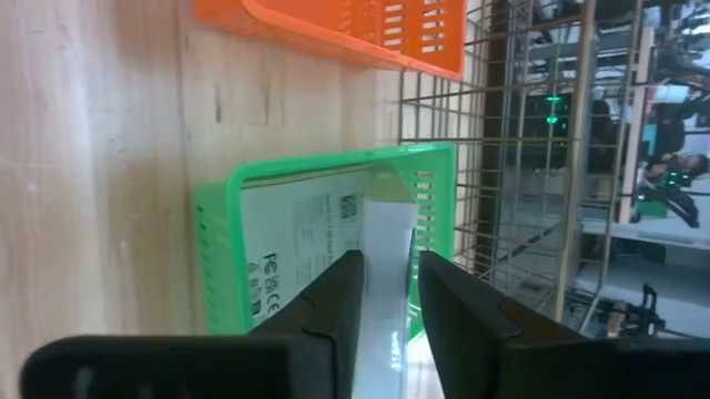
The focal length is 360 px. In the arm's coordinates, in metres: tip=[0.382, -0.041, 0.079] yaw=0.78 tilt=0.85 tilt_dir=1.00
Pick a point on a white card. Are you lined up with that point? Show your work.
White card: pixel (382, 266)
Where the gripper would land if it went straight down: (249, 221)
Gap right in the image ≈ -0.008 m (measured in the arm's xy plane; from this camera angle, the point appears right of the landing spot)
Gap up in the image ≈ 0.002 m
Image right, in the arm's axes = (cos(yaw), sin(yaw)) = (cos(0.78), sin(0.78)) = (0.711, 0.703)
Image up, in the arm's axes = (-sin(yaw), cos(yaw)) = (-0.703, 0.711)
Move = gap right × image right + gap up × image up = -0.008 × (0.711, 0.703) + 0.002 × (-0.703, 0.711) = (-0.007, -0.004) m
Target = tip + move = (0.382, -0.041) + (-0.007, -0.004) = (0.375, -0.045) m
Length of the move = √((-0.007)² + (-0.004)²) = 0.008 m
Lined up (within 0.02 m)? 0.008 < 0.02, so yes
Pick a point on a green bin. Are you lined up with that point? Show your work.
Green bin: pixel (216, 261)
Where the gripper would land if it went straight down: (249, 221)
Gap right in the image ≈ -0.022 m
Gap up in the image ≈ -0.009 m
Image right, in the arm's axes = (cos(yaw), sin(yaw)) = (cos(0.78), sin(0.78)) = (0.711, 0.703)
Image up, in the arm's axes = (-sin(yaw), cos(yaw)) = (-0.703, 0.711)
Move = gap right × image right + gap up × image up = -0.022 × (0.711, 0.703) + (-0.009) × (-0.703, 0.711) = (-0.009, -0.022) m
Target = tip + move = (0.382, -0.041) + (-0.009, -0.022) = (0.373, -0.063) m
Length of the move = √((-0.009)² + (-0.022)²) = 0.024 m
Lined up (within 0.02 m)? 0.024 ≥ 0.02, so no
